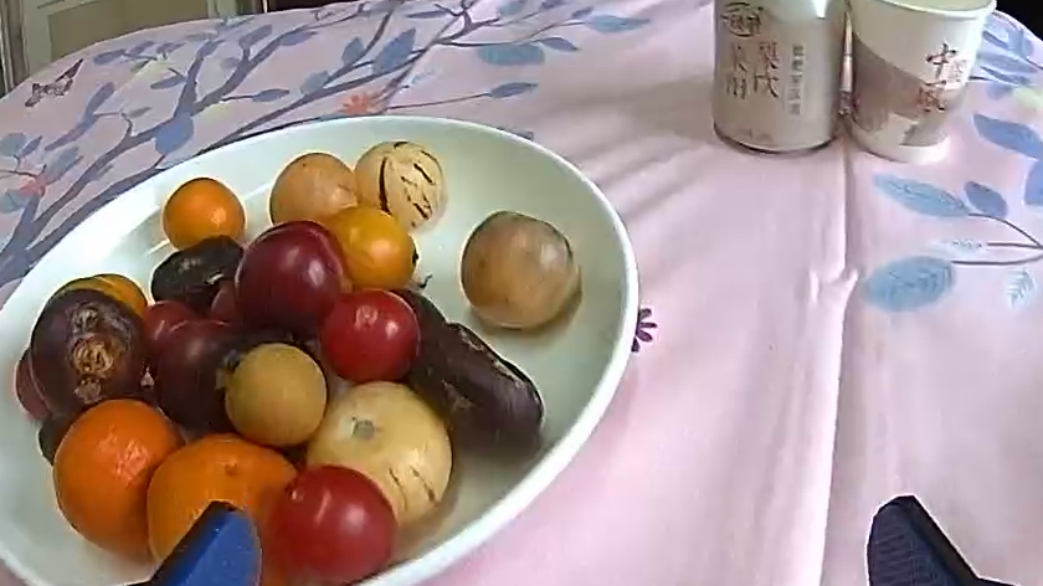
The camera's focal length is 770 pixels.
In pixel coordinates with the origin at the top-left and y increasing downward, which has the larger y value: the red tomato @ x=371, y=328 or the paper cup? the red tomato
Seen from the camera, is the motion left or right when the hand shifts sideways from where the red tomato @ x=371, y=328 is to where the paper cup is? right
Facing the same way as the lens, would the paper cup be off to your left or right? right
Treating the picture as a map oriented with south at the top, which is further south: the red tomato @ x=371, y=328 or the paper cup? the paper cup
